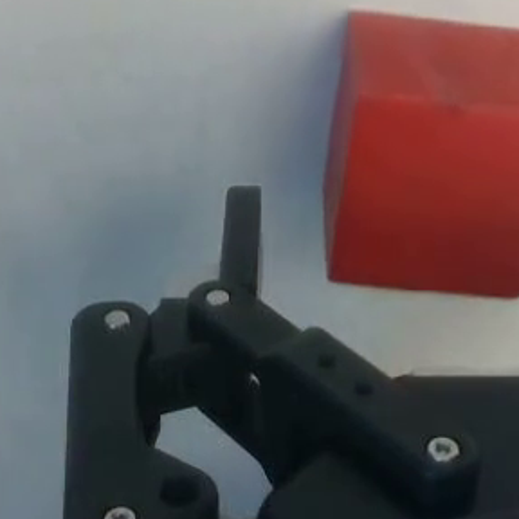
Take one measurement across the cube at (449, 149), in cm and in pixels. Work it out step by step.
Actual size ≈ 6.5 cm
Endpoints: (434, 290), (464, 23)
Size in pixels = sqrt((464 - 434)^2 + (290 - 23)^2) = 269 px
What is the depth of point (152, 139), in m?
0.29
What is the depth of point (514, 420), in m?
0.15
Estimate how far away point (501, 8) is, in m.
0.27
